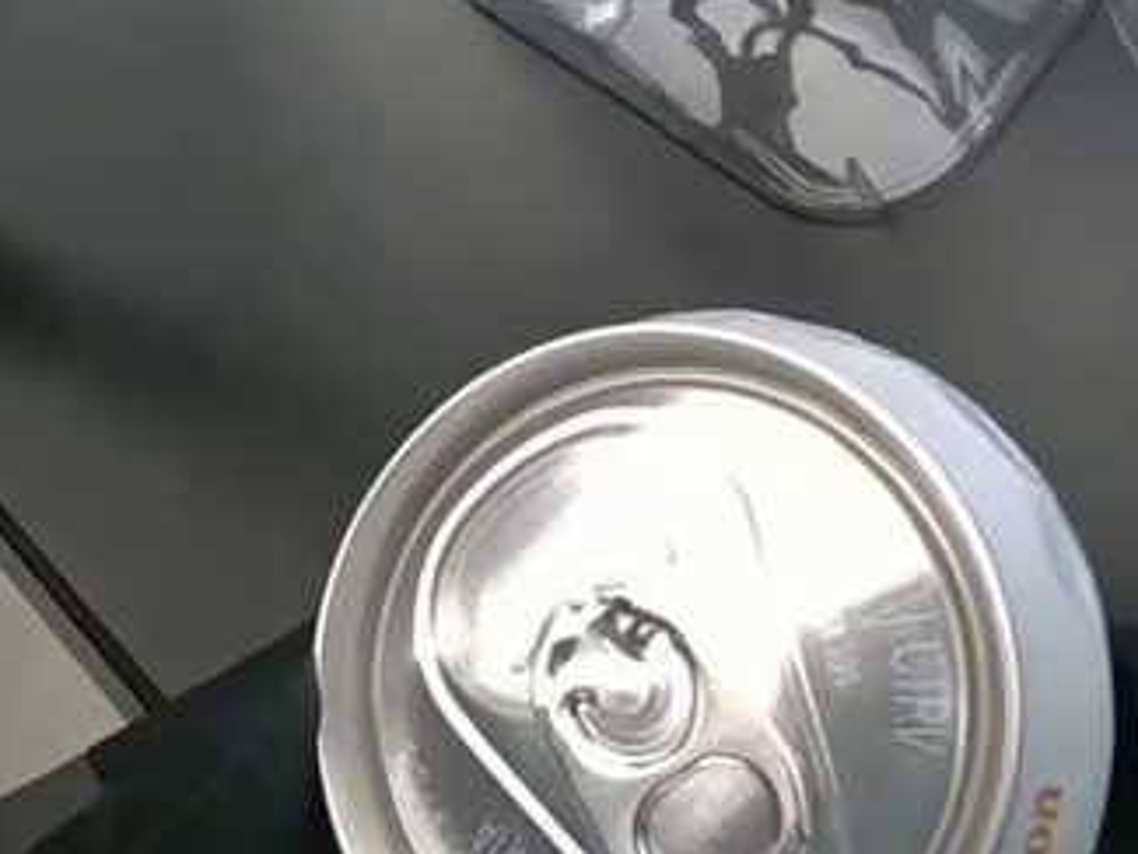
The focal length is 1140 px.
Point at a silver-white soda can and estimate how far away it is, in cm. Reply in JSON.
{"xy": [723, 726], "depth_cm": 8.0}
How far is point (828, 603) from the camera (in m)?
0.08
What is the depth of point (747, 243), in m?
0.21
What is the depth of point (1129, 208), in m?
0.19
